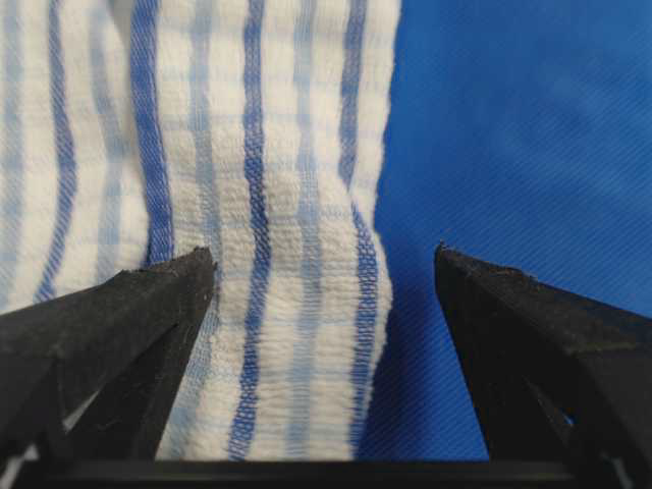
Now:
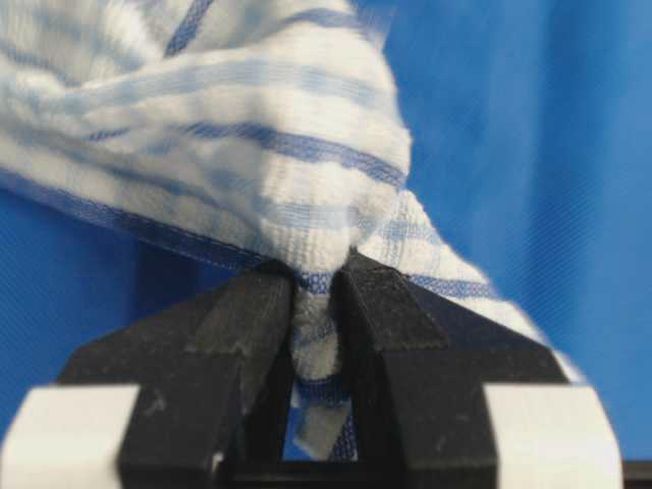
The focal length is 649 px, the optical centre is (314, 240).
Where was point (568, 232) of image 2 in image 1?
out of view
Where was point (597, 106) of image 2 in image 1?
out of view
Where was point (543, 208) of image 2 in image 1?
out of view
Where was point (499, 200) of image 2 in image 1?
out of view
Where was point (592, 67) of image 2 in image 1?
out of view
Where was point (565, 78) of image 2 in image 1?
out of view
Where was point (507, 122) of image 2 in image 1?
out of view
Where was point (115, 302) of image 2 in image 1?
on the gripper
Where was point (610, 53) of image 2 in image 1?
out of view
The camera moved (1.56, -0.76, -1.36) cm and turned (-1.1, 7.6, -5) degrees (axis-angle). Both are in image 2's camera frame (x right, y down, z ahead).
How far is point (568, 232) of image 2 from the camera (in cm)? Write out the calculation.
Match in image 1: out of view, so can't triangulate
Depth ≈ 18.1 cm
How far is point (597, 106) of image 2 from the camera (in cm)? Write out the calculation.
Match in image 1: out of view, so can't triangulate
Depth ≈ 18.8 cm
